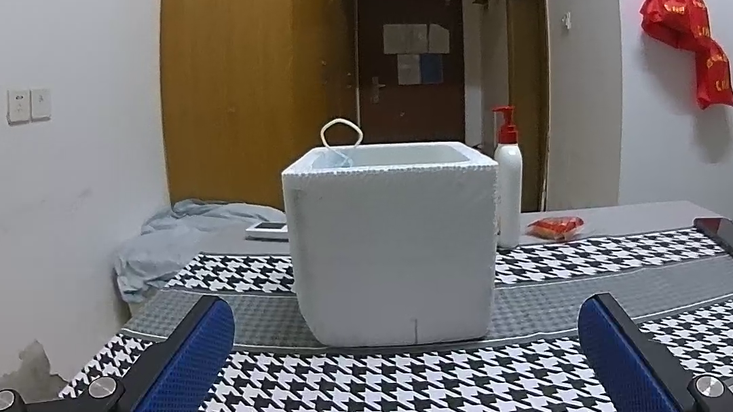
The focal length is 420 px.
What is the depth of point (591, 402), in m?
0.26
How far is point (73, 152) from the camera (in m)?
0.97
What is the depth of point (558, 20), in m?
2.01
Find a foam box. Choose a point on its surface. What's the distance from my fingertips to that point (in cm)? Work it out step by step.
Where the fingertips would meet: at (404, 284), depth ≈ 13.1 cm
Foam box: at (392, 237), depth ≈ 33.2 cm
Ahead = object depth - fingertip depth = 33.2 - 13.1 = 20.1 cm
Right of the fingertips ≈ -1.0 cm
Down from the fingertips ≈ 1.5 cm
Distance = sqrt(ahead^2 + right^2 + down^2) = sqrt(20.1^2 + (-1.0)^2 + 1.5^2) = 20.2 cm
